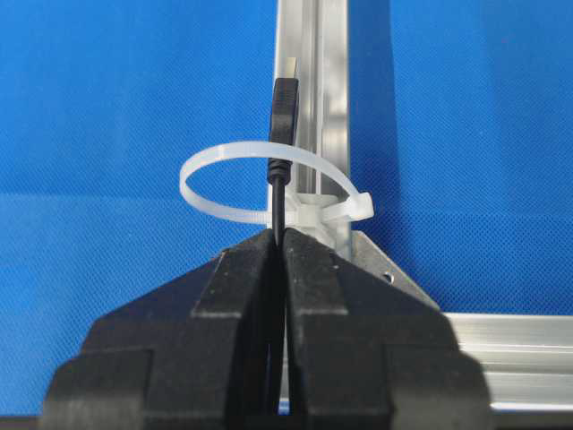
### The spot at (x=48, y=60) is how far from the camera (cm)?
27.7 centimeters

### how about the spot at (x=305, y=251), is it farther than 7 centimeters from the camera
yes

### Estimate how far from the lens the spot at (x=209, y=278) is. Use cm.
10.4 centimeters

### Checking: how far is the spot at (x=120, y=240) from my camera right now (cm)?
23.4 centimeters

